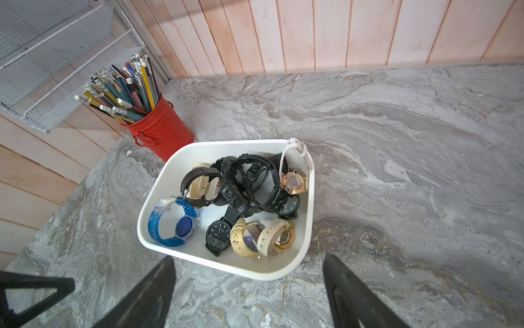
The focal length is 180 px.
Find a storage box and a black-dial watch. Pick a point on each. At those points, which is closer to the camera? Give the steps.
Storage box: at (188, 154), depth ≈ 33.1 cm
Black-dial watch: at (286, 203), depth ≈ 24.1 cm
Compare the depths: 24.1 < 33.1
Closer to the camera: black-dial watch
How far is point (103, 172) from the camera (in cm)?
50.1
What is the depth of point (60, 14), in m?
0.43
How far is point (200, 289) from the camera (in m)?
0.26
